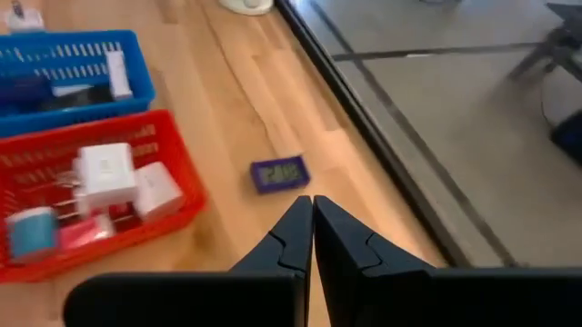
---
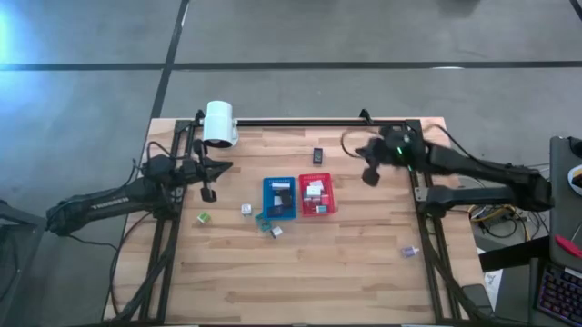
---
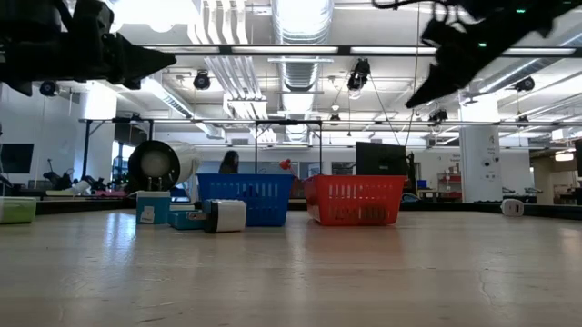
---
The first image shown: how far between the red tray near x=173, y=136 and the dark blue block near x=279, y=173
118 millimetres

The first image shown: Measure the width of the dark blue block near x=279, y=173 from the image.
35 millimetres

